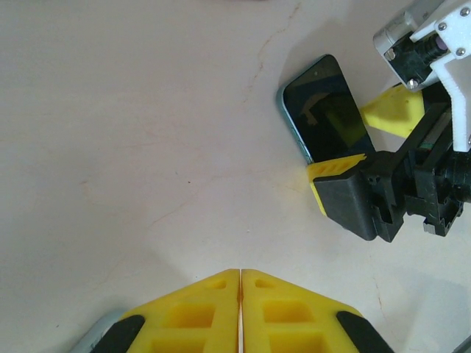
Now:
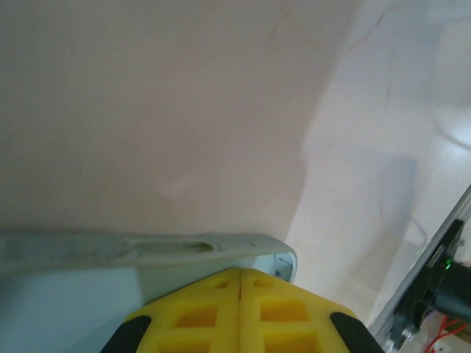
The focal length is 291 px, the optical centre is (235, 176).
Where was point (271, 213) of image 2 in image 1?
[308, 281]
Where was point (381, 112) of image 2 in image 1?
[365, 243]
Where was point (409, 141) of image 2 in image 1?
[393, 260]
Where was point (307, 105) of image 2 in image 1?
[322, 239]
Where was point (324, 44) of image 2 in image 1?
[328, 218]
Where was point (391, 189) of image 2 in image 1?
[384, 288]
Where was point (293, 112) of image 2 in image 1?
[316, 242]
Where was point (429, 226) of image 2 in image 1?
[444, 334]
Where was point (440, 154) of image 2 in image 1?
[432, 273]
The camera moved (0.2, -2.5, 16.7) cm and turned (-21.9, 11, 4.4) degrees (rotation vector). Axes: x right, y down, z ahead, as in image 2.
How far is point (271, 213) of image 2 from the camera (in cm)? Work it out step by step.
Same point in image 1: (308, 281)
Lens distortion: small
With the camera's turn undone = (308, 281) rotated by (21.9, -11, -4.4) degrees = (251, 161)
Disparity in y = 161 − 213 = -52 px
Pixels from centre = 161 − 176 = -15 px
Depth = (focal length × move down − pixels from centre × move ahead) ÷ disparity = (291 × (-2.5) − (-15) × 16.7) ÷ (-52) = (-727.5 − (-250.5)) ÷ (-52) = -477 ÷ (-52) = 9.2 cm
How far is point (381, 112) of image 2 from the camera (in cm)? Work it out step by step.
Same point in image 1: (365, 243)
Lens distortion: small
With the camera's turn undone = (365, 243) rotated by (21.9, -11, -4.4) degrees = (302, 122)
Disparity in x = 302 − 381 = -79 px
Pixels from centre = 302 − 235 = 67 px
Depth = (focal length × move right − pixels from centre × move ahead) ÷ disparity = (291 × 0.2 − 67 × 16.7) ÷ (-79) = (58.2 − 1118.9) ÷ (-79) = -1060.7 ÷ (-79) = 13.4 cm
